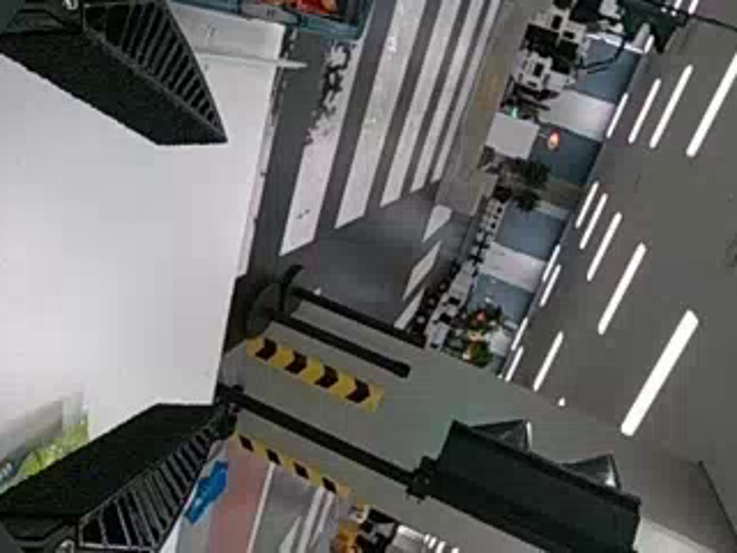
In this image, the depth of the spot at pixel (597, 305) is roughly 23 ft.
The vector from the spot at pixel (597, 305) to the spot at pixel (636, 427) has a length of 11 ft.
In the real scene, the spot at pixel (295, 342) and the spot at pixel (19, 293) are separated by 8 ft, point to point.
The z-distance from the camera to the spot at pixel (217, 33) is 2 ft.
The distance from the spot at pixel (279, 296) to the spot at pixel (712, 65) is 21 ft.
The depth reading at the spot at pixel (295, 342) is 9 ft.
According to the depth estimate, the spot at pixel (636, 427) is 13 ft from the camera.
